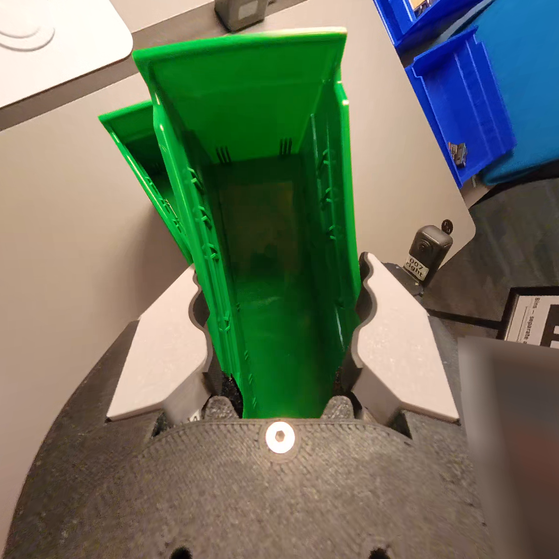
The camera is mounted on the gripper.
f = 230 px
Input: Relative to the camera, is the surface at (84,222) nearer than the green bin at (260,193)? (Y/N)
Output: N
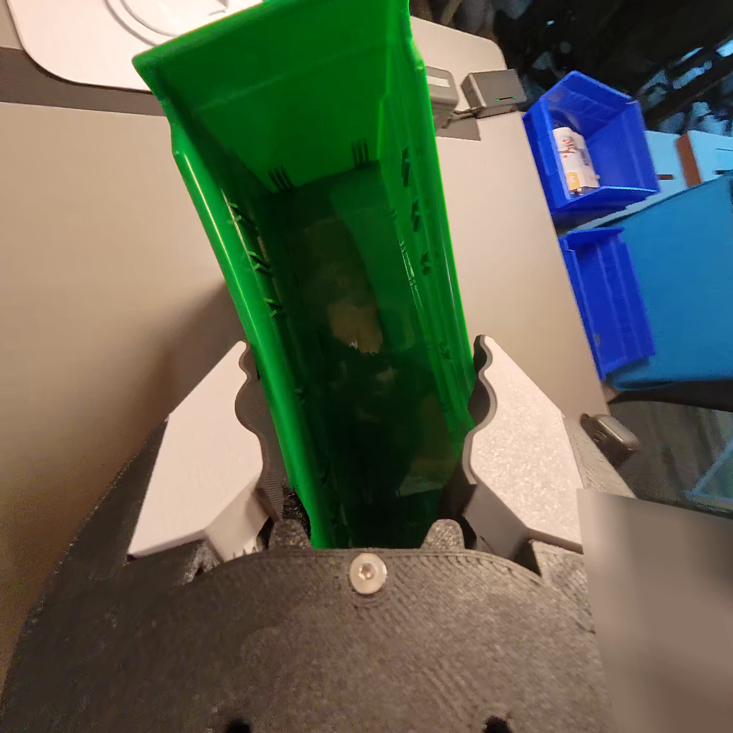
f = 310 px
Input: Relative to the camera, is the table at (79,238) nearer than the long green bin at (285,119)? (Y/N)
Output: N
